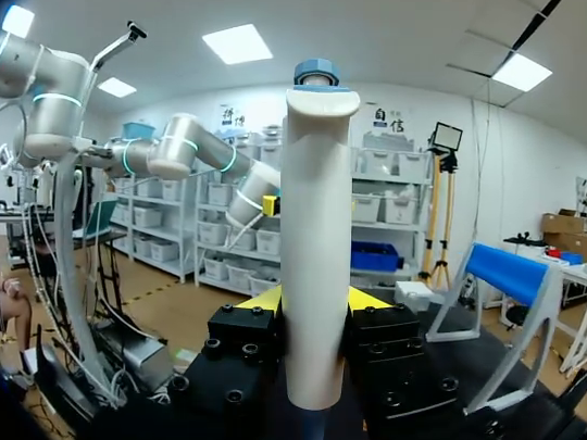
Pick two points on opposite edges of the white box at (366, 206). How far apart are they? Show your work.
True size ~ 23.5 cm
Endpoints: (365, 222), (367, 195)
Size in the image = sqrt((367 - 365)**2 + (222 - 195)**2) = 27 px
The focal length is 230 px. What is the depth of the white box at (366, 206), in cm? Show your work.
Distance = focal length * true size / size in the image = 230 * 23.5 / 27 = 200.2 cm
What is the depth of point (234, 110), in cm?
280.9
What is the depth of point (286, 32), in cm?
169.4
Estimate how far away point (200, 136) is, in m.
0.601
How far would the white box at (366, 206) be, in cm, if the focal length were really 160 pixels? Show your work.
Distance = focal length * true size / size in the image = 160 * 23.5 / 27 = 139.3 cm
